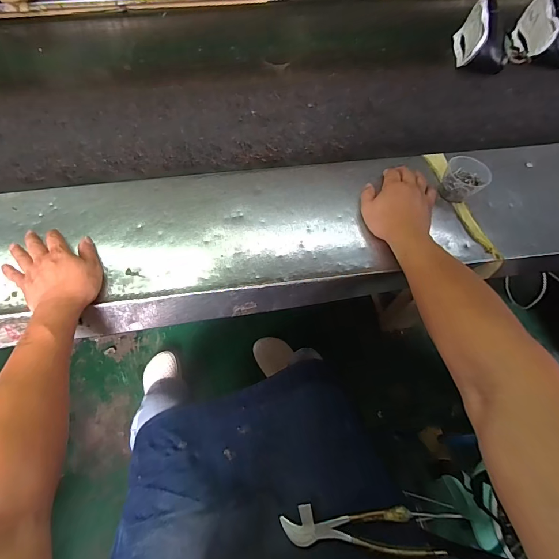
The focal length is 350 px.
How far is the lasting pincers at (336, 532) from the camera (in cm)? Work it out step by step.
Endpoints: (293, 544), (446, 552)
Actual size ≈ 19.5 cm
Size in the image = √((446 − 293)² + (552 − 544)²) = 153 px
Distance from the camera = focal length × actual size ÷ size in the image = 350 × 19.5 ÷ 153 = 44.6 cm
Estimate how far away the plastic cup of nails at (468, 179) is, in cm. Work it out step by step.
Endpoints: (440, 179), (492, 179)
Actual size ≈ 8.0 cm
Size in the image = 492 − 440 = 52 px
Distance from the camera = focal length × actual size ÷ size in the image = 350 × 8.0 ÷ 52 = 53.8 cm
